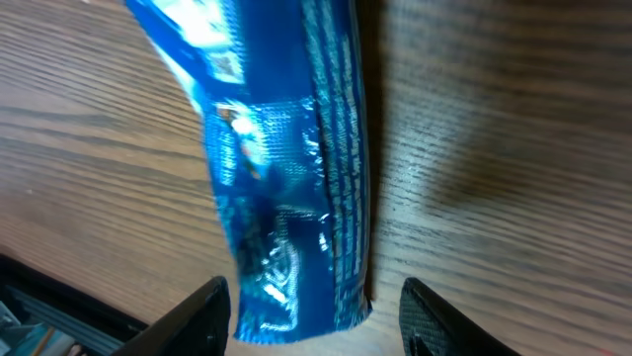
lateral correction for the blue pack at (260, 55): Left.
